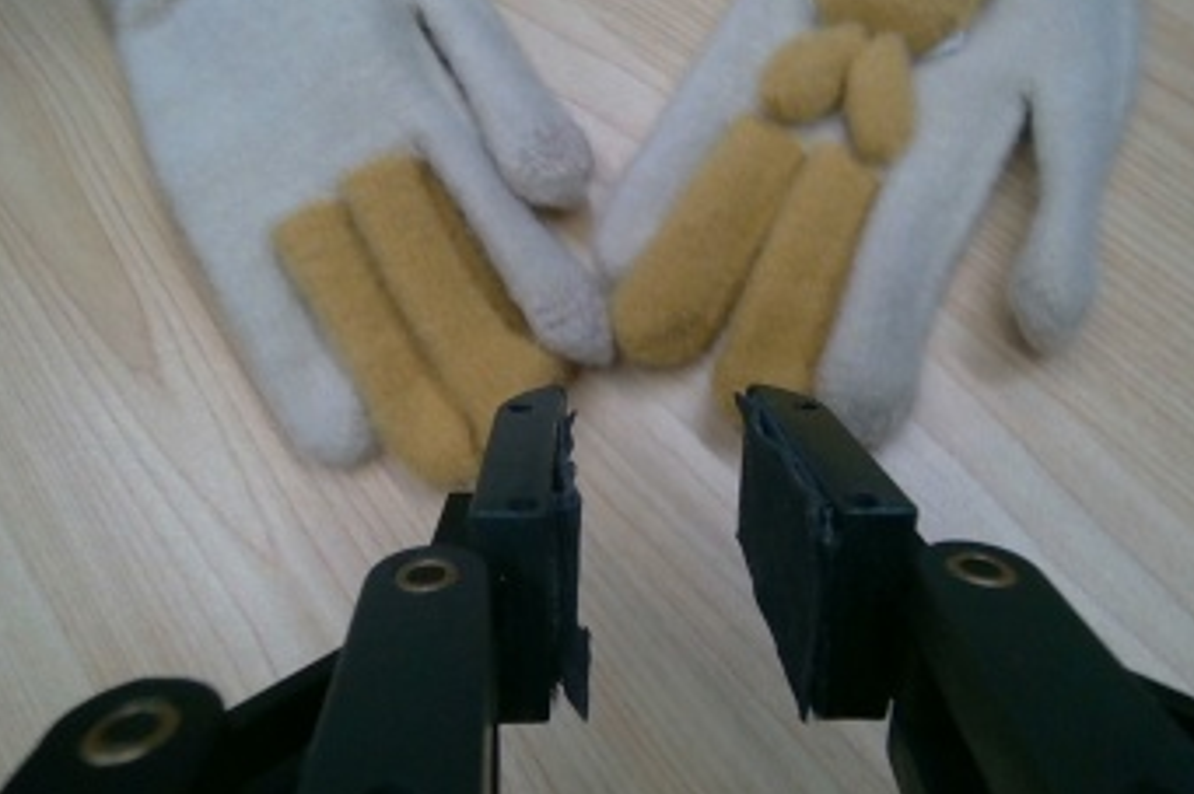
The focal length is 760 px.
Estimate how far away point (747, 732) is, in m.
0.133
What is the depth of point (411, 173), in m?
0.158
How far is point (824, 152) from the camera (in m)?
0.165
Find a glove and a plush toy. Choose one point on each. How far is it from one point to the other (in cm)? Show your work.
Glove: at (351, 281), depth ≈ 15.4 cm
Plush toy: at (737, 218), depth ≈ 16.1 cm
Offset in the image plane ≈ 8.0 cm
Depth offset = 16.1 - 15.4 = 0.7 cm
Distance = √(offset in the image plane² + depth offset²) = √(8.0² + 0.7²) = 8.0 cm
